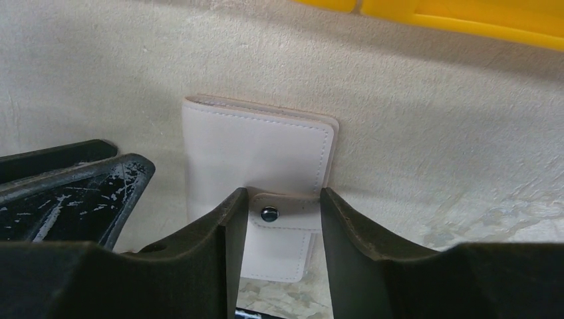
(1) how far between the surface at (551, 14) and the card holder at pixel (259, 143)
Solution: Roughly 4.5 in.
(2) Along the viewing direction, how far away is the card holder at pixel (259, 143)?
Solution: 5.7 in.
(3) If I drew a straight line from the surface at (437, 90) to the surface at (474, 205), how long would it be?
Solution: Looks like 2.7 in.
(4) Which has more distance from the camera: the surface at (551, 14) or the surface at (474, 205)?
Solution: The surface at (474, 205) sits farther back.
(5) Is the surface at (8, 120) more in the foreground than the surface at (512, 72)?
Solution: nope
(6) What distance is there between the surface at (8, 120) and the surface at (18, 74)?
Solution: Roughly 1.4 in in a straight line.
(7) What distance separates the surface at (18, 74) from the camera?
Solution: It's 6.3 in away.
